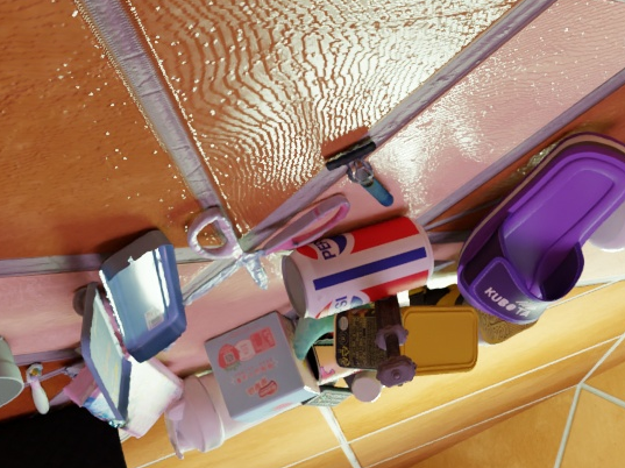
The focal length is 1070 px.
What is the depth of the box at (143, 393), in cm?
113.3
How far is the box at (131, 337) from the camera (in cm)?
90.4
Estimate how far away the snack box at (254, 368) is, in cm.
121.2
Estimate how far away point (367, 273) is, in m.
0.98
